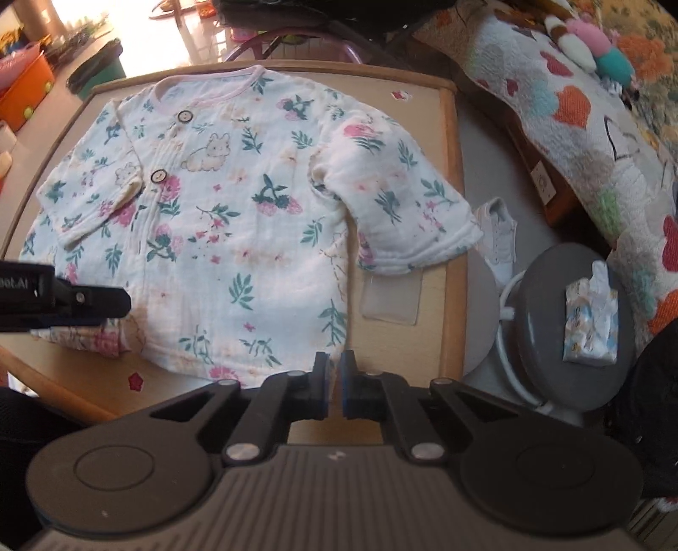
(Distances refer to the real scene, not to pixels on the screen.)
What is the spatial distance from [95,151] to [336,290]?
12.02 inches

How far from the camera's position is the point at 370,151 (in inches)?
7.46

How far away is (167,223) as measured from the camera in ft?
0.69

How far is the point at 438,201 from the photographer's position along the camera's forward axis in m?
0.21

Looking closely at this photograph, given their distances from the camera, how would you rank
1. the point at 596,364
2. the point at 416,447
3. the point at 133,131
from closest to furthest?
the point at 416,447, the point at 133,131, the point at 596,364

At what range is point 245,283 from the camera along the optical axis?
194mm

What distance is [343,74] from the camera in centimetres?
27.7

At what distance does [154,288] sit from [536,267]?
1.717ft

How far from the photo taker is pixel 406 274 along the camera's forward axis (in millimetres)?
204

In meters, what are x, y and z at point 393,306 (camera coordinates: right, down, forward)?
(0.037, 0.014, 0.197)

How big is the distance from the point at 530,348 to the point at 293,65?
1.605ft

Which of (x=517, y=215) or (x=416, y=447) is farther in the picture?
(x=517, y=215)

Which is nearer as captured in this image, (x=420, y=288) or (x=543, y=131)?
(x=420, y=288)

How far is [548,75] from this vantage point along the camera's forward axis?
1.411 feet

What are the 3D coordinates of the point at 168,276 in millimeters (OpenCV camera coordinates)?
(-114, -5, 196)

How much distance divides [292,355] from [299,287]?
0.04 m

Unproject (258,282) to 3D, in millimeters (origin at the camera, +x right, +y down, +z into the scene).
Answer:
(-47, -1, 194)

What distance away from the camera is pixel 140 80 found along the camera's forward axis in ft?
0.93

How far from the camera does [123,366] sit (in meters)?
0.18

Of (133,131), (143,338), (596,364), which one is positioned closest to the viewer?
(143,338)

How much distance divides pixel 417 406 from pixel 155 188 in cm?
24.8

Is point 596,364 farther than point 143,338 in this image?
Yes

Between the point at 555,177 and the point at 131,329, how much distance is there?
36.83 inches
